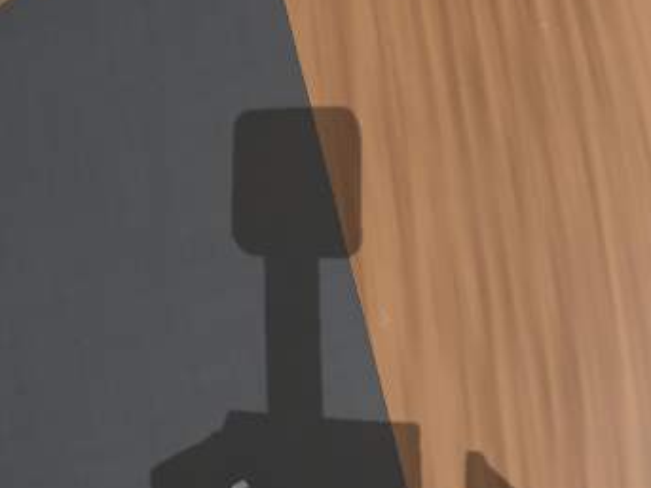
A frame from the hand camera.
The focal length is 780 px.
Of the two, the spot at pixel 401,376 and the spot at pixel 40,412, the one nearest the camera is the spot at pixel 401,376.
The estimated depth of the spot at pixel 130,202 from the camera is 0.273 m.
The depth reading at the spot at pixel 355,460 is 0.226 m.
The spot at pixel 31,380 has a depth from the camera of 0.281 m.
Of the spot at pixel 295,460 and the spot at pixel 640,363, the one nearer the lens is the spot at pixel 640,363.
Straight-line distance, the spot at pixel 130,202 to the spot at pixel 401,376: 0.117 m.
